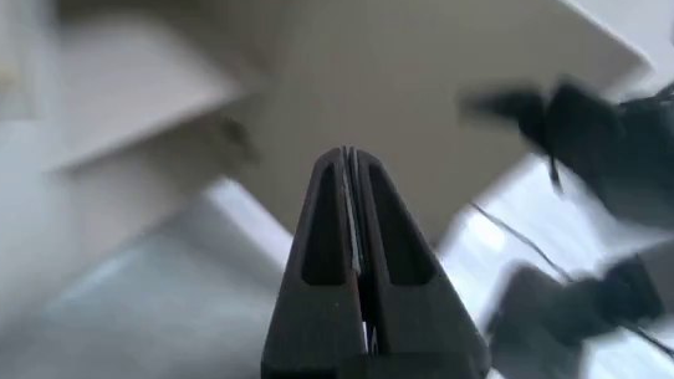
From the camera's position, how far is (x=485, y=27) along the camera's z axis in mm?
506

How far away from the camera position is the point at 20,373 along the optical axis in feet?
2.09

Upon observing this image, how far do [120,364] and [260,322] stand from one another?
0.28 m

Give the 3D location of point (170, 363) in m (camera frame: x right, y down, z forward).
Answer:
(-0.311, 0.326, 0.747)

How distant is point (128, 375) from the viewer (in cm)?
70.6

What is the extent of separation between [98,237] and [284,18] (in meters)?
0.51

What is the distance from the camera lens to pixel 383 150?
0.68 m

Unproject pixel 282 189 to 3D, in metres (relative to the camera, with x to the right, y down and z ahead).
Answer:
(-0.115, 0.000, 0.858)

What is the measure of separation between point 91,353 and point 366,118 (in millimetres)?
633

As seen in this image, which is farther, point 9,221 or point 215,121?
point 215,121

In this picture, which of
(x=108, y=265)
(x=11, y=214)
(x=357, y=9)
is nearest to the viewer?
(x=11, y=214)

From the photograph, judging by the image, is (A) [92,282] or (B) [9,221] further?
(A) [92,282]

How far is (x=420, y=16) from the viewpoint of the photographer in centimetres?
54.6

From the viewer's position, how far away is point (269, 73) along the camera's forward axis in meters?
0.71

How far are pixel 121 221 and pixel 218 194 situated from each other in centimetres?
28.5

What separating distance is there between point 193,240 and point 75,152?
473 mm

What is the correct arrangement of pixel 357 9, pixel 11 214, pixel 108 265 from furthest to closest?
pixel 108 265
pixel 357 9
pixel 11 214

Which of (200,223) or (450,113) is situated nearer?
(450,113)

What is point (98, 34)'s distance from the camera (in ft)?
1.83

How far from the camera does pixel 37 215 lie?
45.3 centimetres

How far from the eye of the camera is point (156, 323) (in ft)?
2.54

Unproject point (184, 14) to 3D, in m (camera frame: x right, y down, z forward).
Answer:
(-0.259, -0.298, 0.672)

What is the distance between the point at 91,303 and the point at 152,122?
42.4cm
